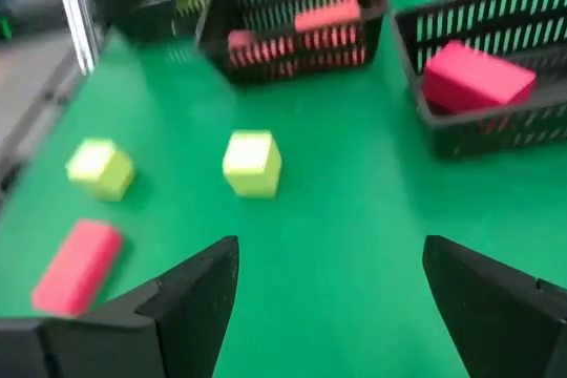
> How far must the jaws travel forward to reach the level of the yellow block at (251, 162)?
It's 11.0 centimeters.
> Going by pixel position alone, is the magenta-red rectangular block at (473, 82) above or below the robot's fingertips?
In the 2D image, the magenta-red rectangular block at (473, 82) is above the robot's fingertips.
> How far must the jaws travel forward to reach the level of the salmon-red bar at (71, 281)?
It's 7.9 centimeters.
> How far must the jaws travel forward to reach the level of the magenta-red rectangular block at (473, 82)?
It's 11.9 centimeters.
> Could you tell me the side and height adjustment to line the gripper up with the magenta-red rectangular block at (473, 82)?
9.5 centimeters right and 4.5 centimeters up in the end effector's frame.
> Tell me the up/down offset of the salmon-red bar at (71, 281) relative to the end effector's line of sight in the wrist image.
About 7.0 centimeters down.
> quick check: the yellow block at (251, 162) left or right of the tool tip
For the yellow block at (251, 162), it's left.
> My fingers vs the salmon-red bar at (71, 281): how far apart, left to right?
15.1 centimeters left or so.
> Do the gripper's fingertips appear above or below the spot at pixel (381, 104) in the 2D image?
The gripper's fingertips appear below the spot at pixel (381, 104) in the 2D image.
